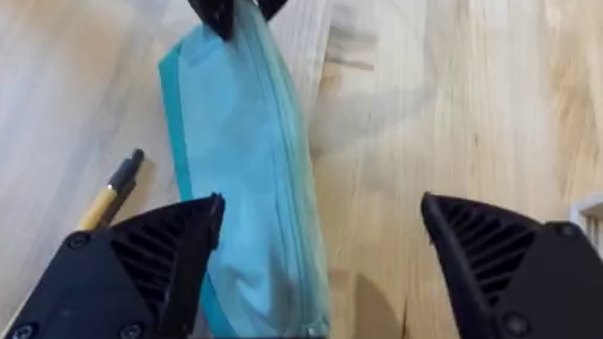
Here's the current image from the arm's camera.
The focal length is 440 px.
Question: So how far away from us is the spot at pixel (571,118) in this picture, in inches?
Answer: Somewhere near 16.6 inches.

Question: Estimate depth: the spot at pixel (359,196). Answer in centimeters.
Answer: Roughly 34.2 centimeters from the viewpoint.

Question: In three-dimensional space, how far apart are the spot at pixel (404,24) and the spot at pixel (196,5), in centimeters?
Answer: Straight line: 23.0 centimeters.

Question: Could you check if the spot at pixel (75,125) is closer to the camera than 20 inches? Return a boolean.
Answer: true

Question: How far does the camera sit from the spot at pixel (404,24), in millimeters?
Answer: I'd say 429 millimeters.

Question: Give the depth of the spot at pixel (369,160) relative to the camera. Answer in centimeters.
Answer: 35.7 centimeters or so.

